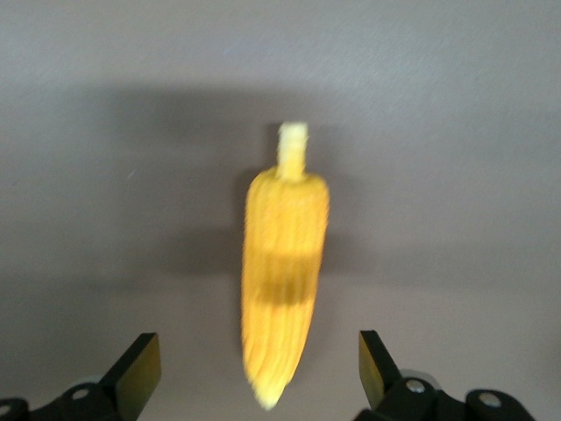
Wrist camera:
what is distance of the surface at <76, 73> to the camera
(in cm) 20.2 cm
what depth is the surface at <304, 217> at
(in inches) 7.3 in
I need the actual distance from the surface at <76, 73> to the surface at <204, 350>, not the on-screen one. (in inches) 8.3 in
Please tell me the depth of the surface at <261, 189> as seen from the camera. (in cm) 18.9 cm
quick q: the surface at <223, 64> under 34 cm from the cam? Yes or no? yes
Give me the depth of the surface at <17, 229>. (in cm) 23.5 cm
